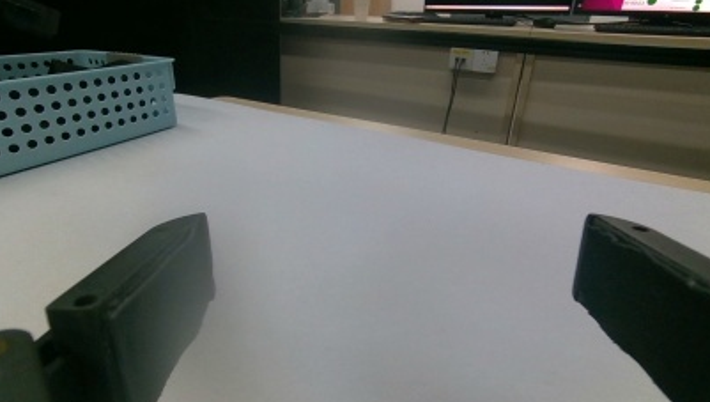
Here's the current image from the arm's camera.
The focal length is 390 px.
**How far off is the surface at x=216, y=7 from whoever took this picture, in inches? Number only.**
45

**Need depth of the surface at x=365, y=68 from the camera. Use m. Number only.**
1.61

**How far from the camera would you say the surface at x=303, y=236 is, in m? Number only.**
0.28

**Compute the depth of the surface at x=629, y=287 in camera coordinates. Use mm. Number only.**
74

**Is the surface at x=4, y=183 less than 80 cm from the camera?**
yes

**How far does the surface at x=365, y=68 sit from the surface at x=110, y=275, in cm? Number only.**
165

